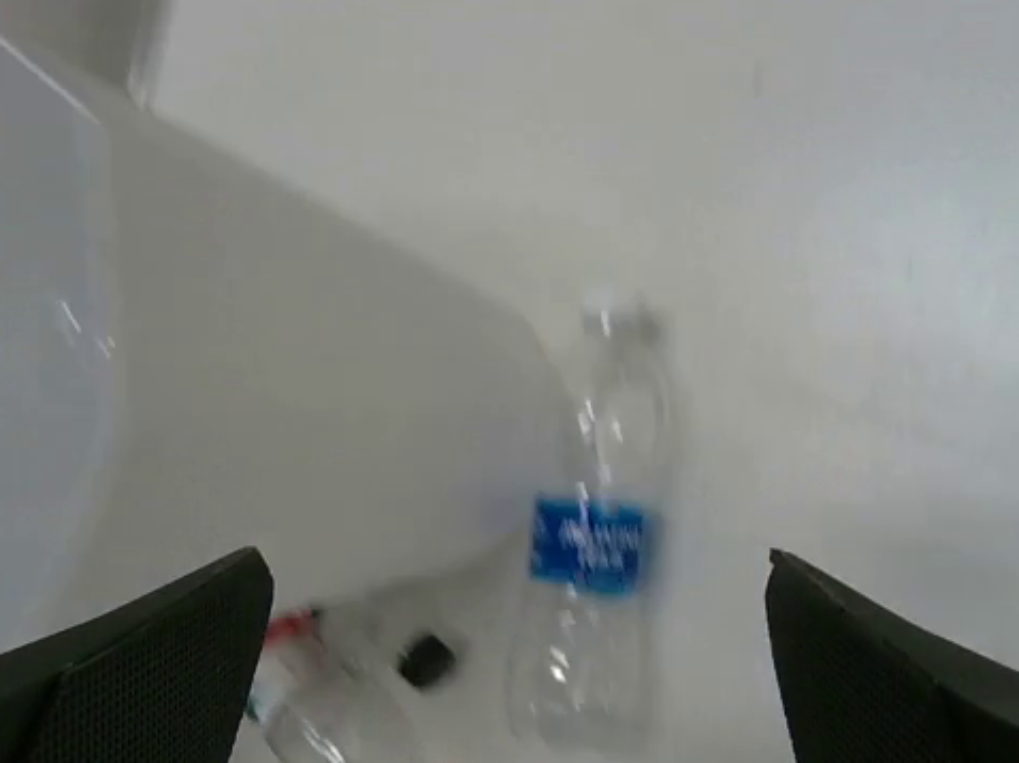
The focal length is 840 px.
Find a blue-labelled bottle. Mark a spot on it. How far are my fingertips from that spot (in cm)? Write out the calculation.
Where the fingertips would meet: at (515, 570), depth ≈ 14.9 cm
Blue-labelled bottle: at (580, 640), depth ≈ 45.8 cm
Forward = object depth − fingertip depth = 45.8 − 14.9 = 30.9 cm
Right of the fingertips ≈ 2.3 cm
Down from the fingertips ≈ 7.3 cm
Straight-line distance = √(forward² + right² + down²) = √(30.9² + 2.3² + 7.3²) = 31.8 cm
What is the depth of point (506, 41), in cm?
48.5
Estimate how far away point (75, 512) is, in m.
0.21
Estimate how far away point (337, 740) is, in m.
0.52
